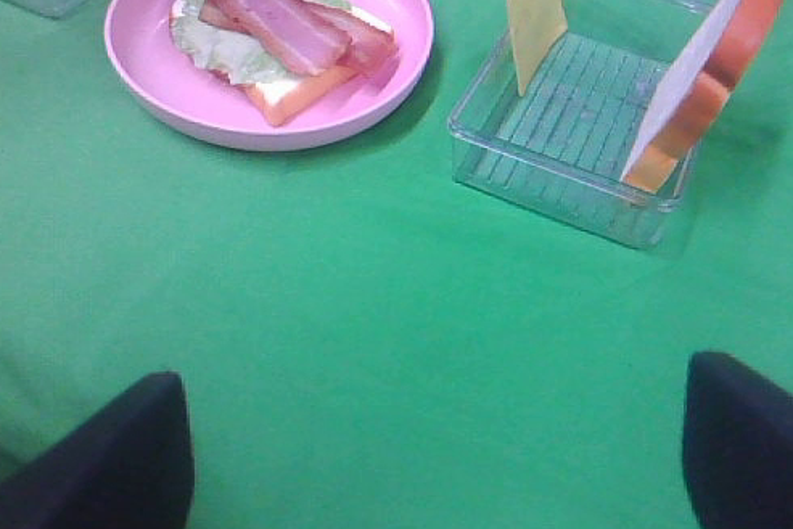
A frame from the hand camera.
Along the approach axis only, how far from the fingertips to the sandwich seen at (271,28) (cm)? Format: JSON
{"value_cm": 40.3}

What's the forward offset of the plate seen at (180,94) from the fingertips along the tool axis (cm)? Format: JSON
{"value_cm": 39.2}

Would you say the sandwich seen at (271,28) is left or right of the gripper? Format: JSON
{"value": "left"}

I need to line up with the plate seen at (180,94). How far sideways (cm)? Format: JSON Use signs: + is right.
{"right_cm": -14.4}

